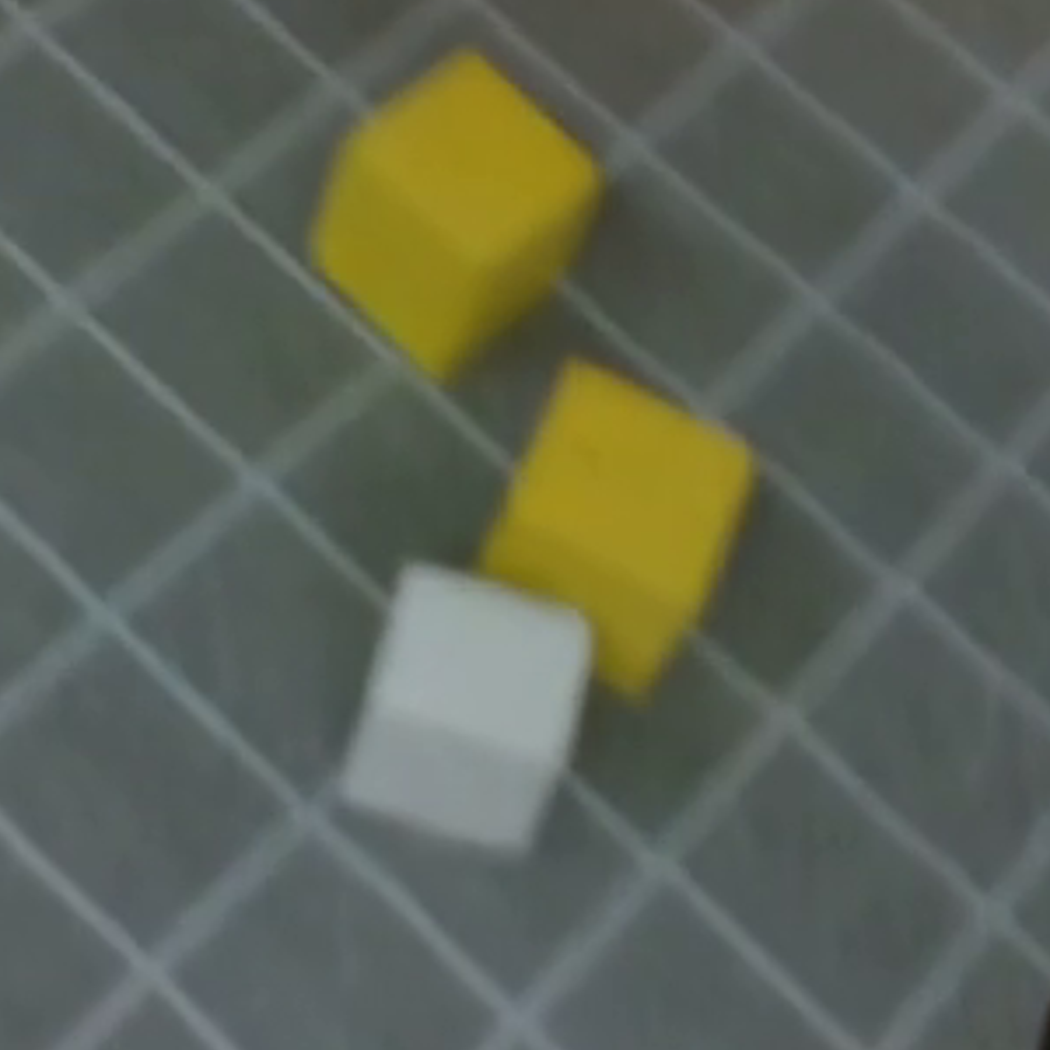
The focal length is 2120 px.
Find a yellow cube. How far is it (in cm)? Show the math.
Position in the image: (460, 208)
Edge pixels: (357, 305), (545, 117)
Size in the image = √((545 − 357)² + (305 − 117)²) = 266 px
Physical size ≈ 5.0 cm
Depth = focal length × physical size / size in the image = 2120 × 5.0 / 266 = 39.8 cm
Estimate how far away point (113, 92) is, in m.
0.42
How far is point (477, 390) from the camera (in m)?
0.41
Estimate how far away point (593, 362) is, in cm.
41.8
